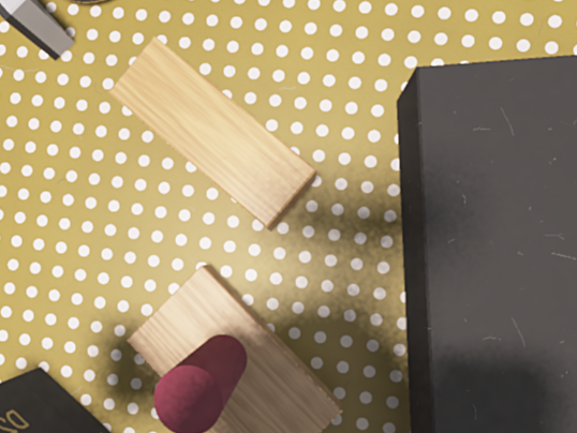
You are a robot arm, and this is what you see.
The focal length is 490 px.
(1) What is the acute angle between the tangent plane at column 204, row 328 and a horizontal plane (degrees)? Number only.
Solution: 0
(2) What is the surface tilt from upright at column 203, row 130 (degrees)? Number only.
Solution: 90
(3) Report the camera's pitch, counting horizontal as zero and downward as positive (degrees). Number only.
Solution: 85
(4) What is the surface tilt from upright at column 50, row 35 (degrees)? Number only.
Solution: 0
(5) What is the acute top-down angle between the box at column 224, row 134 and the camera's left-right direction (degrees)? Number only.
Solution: 41
